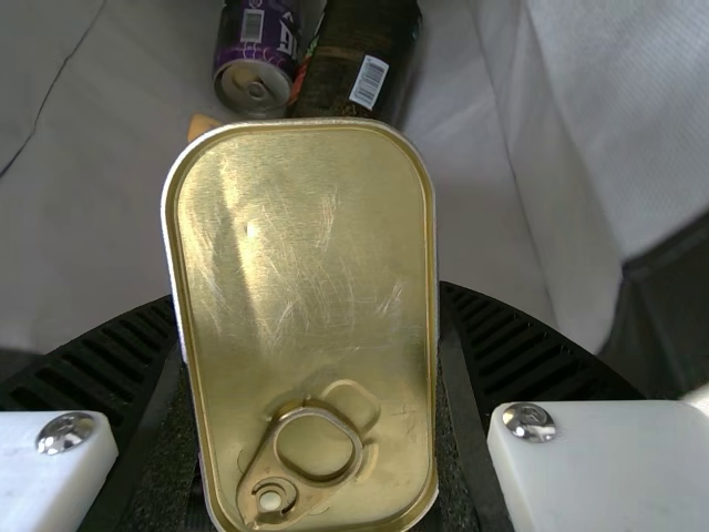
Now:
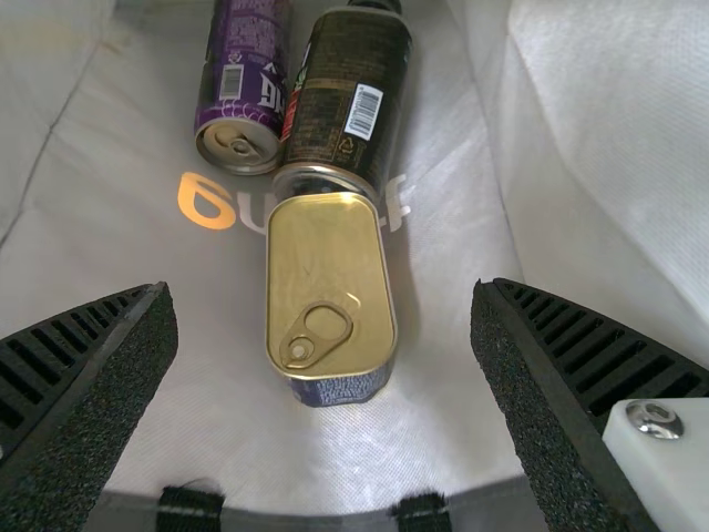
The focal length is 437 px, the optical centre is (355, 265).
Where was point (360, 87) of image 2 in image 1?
[367, 58]
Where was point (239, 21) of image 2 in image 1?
out of view
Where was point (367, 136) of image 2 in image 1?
[369, 105]
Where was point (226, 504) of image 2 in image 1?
hidden
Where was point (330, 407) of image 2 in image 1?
hidden
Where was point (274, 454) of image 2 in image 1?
hidden
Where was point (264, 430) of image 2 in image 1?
hidden
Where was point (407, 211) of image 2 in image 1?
hidden
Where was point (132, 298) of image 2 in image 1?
on the gripper
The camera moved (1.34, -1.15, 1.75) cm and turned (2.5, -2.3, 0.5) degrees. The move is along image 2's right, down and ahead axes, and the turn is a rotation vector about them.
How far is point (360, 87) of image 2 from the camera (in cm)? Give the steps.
Same point in image 1: (367, 58)
Lens distortion: small
With the camera's turn undone = (367, 58) rotated by (-2.5, 2.3, -0.5) degrees = (382, 80)
Disparity in x = 382 − 360 = 22 px
Pixels from centre = 382 − 355 = 27 px
Depth = (focal length × move right − pixels from centre × move ahead) ÷ disparity = (437 × 1.34 − 27 × 1.75) ÷ 22 = (585.58 − 47.25) ÷ 22 = 538.33 ÷ 22 = 24.5 cm
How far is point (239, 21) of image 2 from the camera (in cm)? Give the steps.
Same point in image 1: out of view, so can't triangulate
Depth by eye ≈ 26.9 cm
